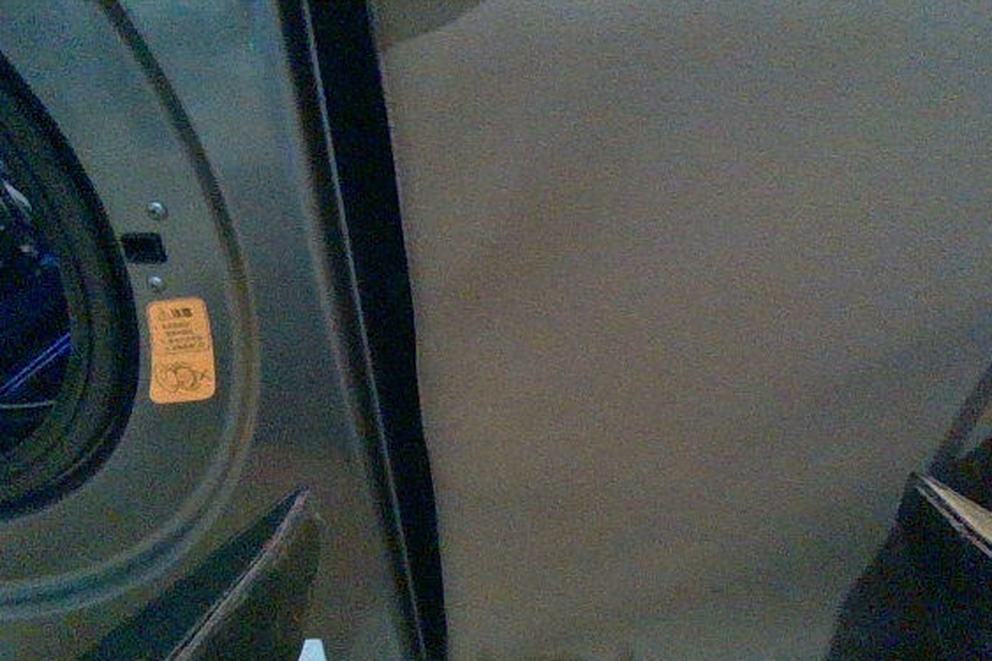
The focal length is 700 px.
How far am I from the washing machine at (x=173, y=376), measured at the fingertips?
324 mm
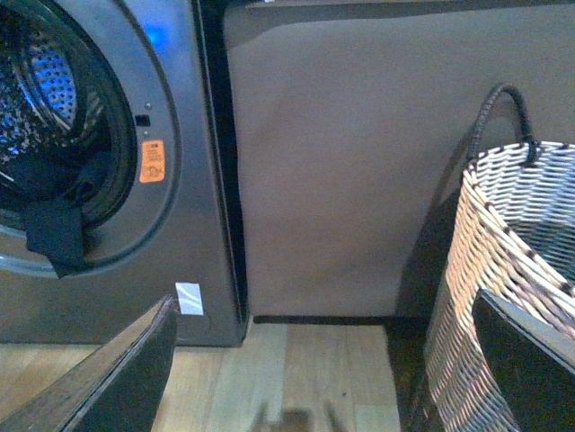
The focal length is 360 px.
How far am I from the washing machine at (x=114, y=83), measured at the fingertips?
435 mm
